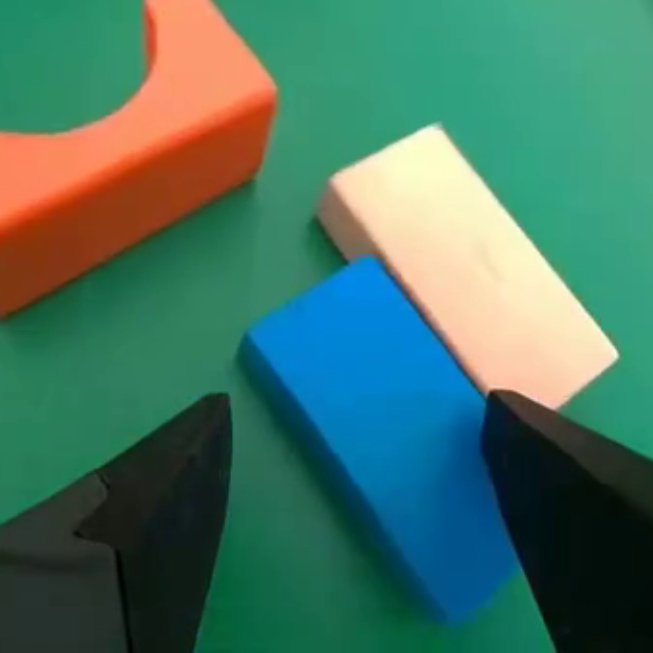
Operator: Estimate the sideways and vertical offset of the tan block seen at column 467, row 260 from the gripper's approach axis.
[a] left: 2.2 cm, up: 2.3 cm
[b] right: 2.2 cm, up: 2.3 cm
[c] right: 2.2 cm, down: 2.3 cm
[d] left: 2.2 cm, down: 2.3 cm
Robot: [b]
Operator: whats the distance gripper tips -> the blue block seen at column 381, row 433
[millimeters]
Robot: 5 mm
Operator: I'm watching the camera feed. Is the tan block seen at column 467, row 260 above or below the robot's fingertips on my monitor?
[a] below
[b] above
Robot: [b]
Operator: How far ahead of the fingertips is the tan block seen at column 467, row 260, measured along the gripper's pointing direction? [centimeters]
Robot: 1.9 cm
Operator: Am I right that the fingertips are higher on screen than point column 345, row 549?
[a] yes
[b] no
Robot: [a]
